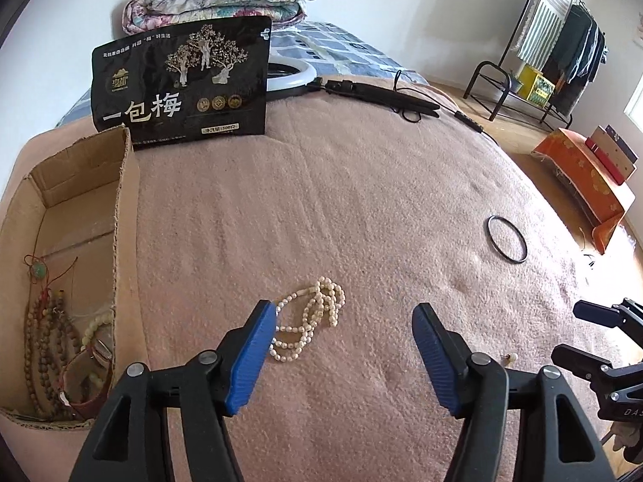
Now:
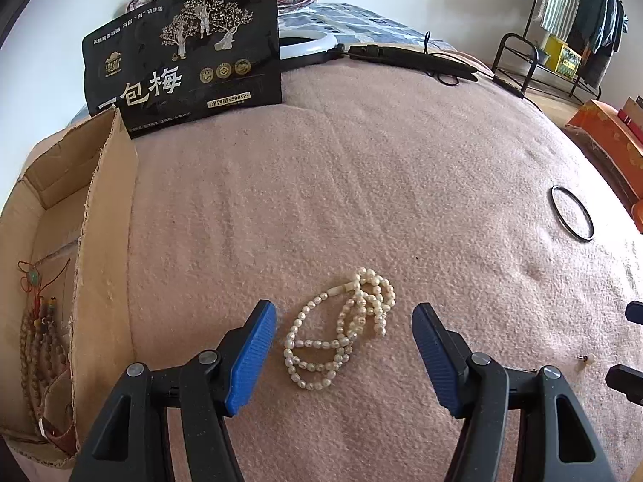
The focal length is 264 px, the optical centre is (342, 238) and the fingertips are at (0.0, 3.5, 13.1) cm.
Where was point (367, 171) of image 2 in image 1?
[330, 202]
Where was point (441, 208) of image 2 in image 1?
[385, 234]
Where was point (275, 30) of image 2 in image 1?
[265, 70]
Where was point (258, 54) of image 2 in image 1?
[249, 91]
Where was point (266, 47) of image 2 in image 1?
[256, 85]
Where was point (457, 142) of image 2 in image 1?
[408, 178]
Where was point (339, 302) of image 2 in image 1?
[304, 300]
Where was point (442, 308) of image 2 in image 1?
[380, 308]
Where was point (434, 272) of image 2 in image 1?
[375, 282]
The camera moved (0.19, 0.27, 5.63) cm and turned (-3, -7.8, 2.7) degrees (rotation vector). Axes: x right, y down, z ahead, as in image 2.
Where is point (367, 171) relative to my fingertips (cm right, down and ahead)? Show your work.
Same point in image 1: (330, 202)
Lens distortion: too large to triangulate
Estimated depth ~ 19.1 cm
Right of the camera ~ 1.9 cm
Down from the camera ~ -5.0 cm
From the fingertips = (right, down, depth) - fingertips = (1.9, -5.0, 19.1) - (0.0, 3.5, 13.1) = (1.9, -8.5, 6.0) cm
Between the fingers? no
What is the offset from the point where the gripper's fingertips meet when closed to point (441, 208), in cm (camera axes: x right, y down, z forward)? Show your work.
Same point in image 1: (385, 234)
Lens distortion: too large to triangulate
Estimated depth ~ 17.7 cm
Right of the camera ~ 7.0 cm
Down from the camera ~ -2.2 cm
From the fingertips = (right, down, depth) - fingertips = (7.0, -2.2, 17.7) - (0.0, 3.5, 13.1) = (7.0, -5.7, 4.6) cm
Between the fingers? no
